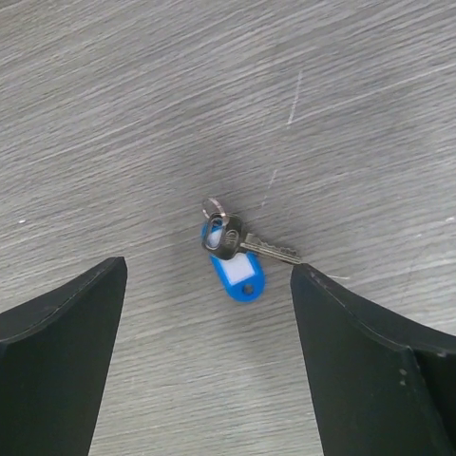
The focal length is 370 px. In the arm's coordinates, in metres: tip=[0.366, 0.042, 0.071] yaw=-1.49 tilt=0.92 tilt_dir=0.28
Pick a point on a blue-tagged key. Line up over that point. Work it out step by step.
Blue-tagged key: at (240, 273)
Where the gripper would land: (231, 263)
Error right in the picture: about 0.006 m
Error up in the picture: about -0.005 m
Picture right, in the arm's axes = (cos(yaw), sin(yaw)) = (cos(-1.49), sin(-1.49)) = (0.081, -0.997)
Picture up, in the arm's axes = (-sin(yaw), cos(yaw)) = (0.997, 0.081)
Move = error right * picture right + error up * picture up = 0.006 * (0.081, -0.997) + (-0.005) * (0.997, 0.081) = (-0.004, -0.006) m
New position = tip + move = (0.366, 0.042) + (-0.004, -0.006) = (0.362, 0.036) m
Distance to move = sqrt((-0.004)^2 + (-0.006)^2) = 0.007 m
Lined up before moving (within 0.02 m)? 0.007 < 0.02, so yes
